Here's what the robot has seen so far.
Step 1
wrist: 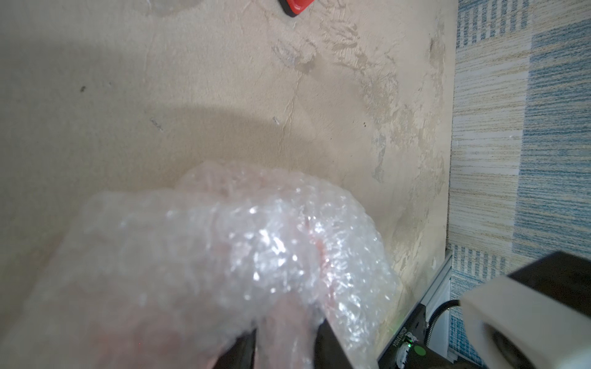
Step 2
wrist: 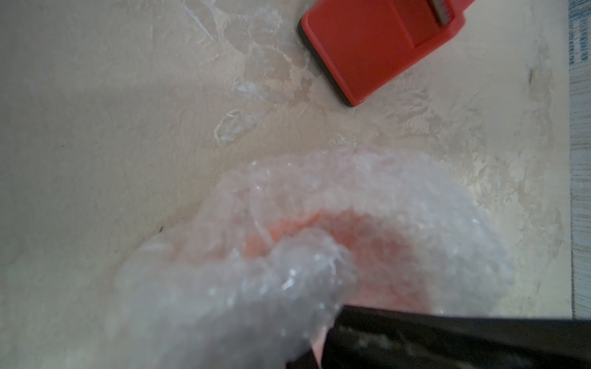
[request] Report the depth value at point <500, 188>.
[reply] About 23.9 centimetres.
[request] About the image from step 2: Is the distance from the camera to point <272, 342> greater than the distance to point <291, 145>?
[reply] No.
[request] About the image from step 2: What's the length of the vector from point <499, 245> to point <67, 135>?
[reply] About 39.0 centimetres.
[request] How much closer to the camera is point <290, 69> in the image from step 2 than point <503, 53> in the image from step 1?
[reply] 28.1 centimetres.
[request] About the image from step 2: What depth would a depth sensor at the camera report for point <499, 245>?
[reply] About 24.5 centimetres.
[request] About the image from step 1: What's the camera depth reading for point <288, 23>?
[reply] About 14.7 centimetres.
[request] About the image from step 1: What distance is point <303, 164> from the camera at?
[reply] About 17.2 centimetres.
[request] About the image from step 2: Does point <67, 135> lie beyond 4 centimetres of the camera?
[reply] Yes.
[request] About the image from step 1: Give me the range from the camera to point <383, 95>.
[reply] About 24.2 centimetres.
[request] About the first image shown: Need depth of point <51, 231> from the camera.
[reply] About 8.6 centimetres.
